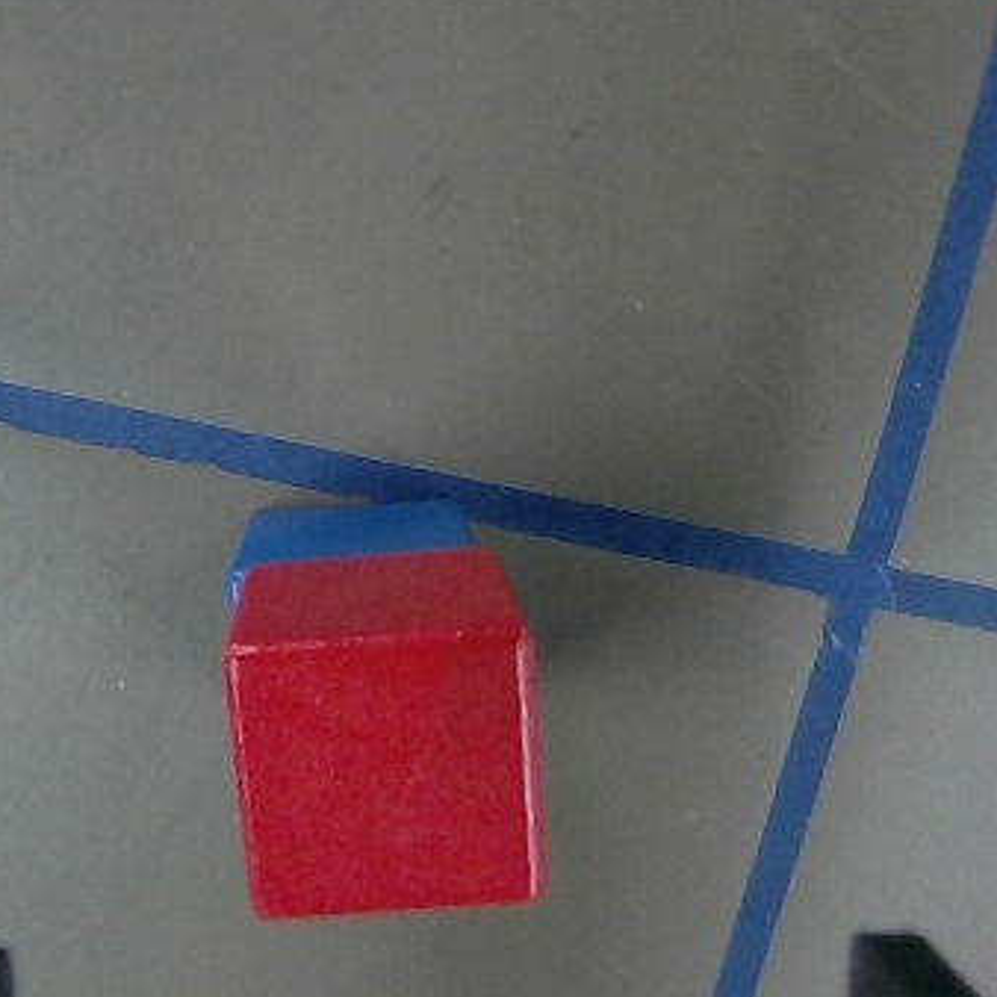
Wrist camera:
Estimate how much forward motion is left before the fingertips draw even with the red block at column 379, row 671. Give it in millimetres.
62 mm

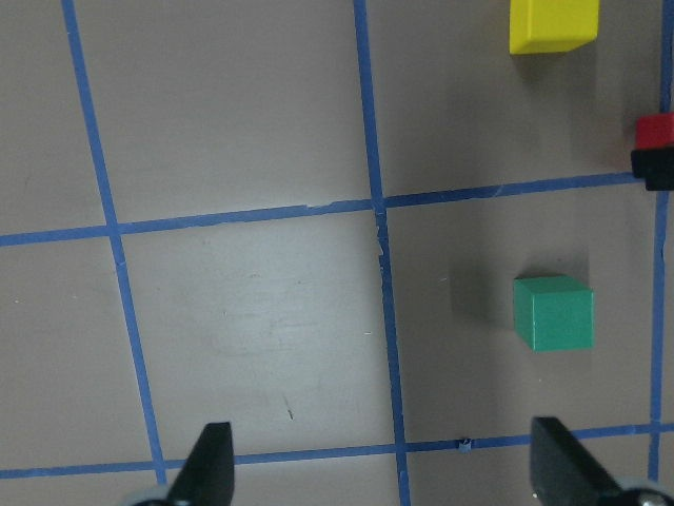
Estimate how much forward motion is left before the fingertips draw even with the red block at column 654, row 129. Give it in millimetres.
239 mm

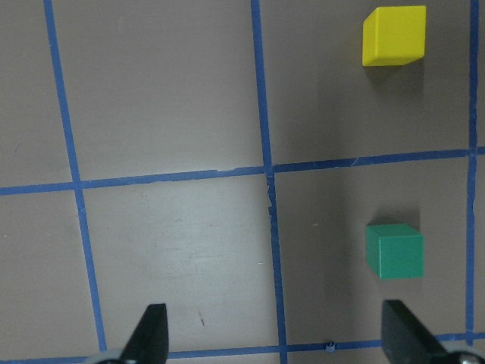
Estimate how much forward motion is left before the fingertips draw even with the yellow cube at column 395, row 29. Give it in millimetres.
216 mm

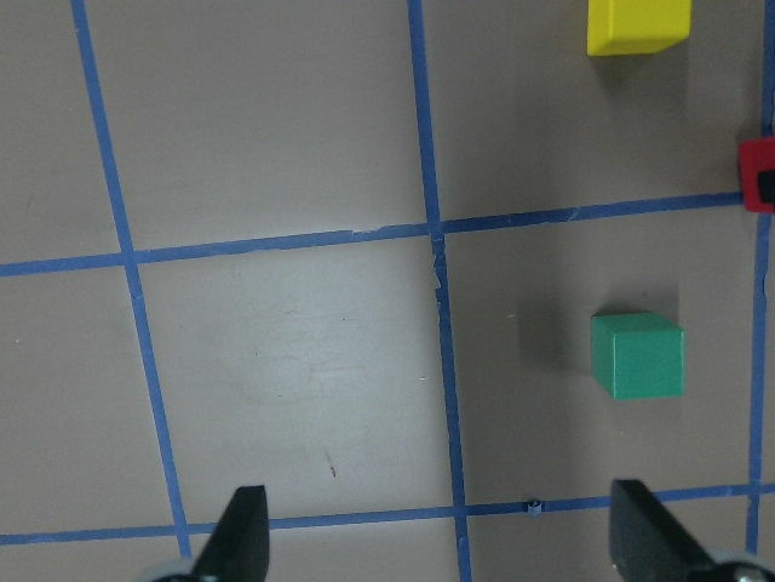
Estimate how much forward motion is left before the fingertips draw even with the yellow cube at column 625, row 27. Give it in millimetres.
210 mm

